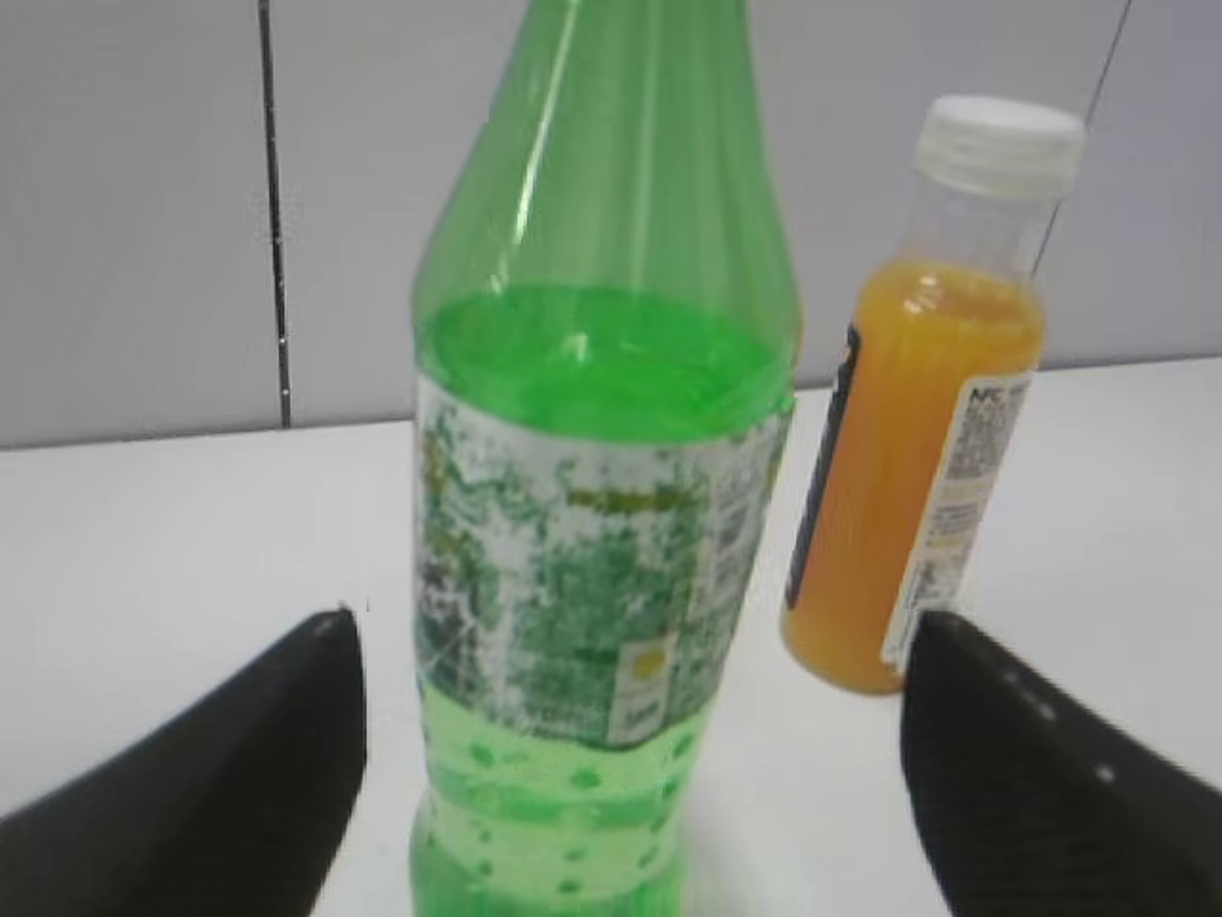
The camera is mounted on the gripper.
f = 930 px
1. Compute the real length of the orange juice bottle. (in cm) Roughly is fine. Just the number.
19
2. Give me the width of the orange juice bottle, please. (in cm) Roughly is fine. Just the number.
5
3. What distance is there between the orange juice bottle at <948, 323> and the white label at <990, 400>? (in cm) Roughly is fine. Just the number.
3
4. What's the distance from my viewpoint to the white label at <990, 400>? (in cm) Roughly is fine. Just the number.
28
